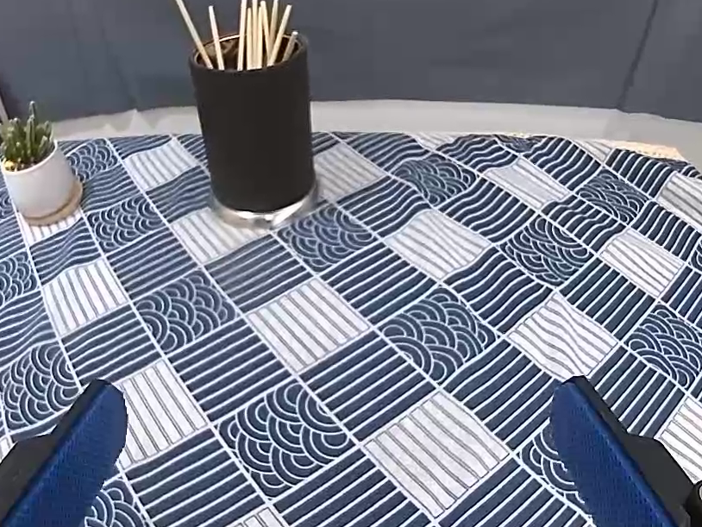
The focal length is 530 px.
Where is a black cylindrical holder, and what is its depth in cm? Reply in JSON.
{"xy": [253, 115], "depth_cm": 44.6}
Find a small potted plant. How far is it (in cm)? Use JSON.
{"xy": [42, 185], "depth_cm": 50.8}
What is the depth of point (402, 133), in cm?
66.7
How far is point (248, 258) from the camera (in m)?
0.48
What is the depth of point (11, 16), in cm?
61.0
